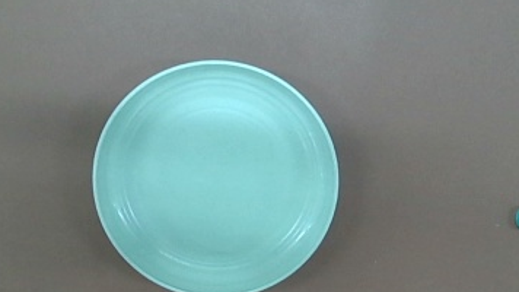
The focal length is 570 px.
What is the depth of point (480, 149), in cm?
47.9
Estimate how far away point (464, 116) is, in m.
0.47
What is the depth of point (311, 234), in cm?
47.4
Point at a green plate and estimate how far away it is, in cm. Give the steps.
Location: (216, 171)
Edges: (94, 179), (337, 179)
Span in pixels = 337 − 94 = 243 px
Physical span ≈ 19.5 cm
Distance = focal length × physical span / span in pixels = 570 × 19.5 / 243 = 45.7 cm
